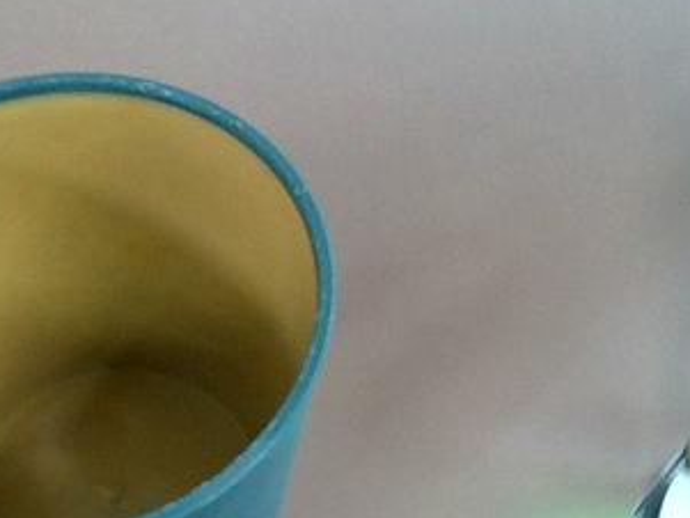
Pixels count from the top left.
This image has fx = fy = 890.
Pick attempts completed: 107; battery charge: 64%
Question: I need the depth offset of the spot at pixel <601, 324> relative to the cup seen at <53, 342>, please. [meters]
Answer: approx. 0.76 m

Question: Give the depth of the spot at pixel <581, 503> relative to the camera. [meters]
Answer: approx. 0.92 m

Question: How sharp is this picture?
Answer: The picture is rather soft and grainy, with little fine detail.

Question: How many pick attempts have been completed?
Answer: 107 pick attempts have been completed.

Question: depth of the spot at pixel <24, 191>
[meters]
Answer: approx. 0.16 m

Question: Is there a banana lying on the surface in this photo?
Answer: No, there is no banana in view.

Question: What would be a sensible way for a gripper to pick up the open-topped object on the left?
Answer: Pinch its rim gently, one jaw inside.

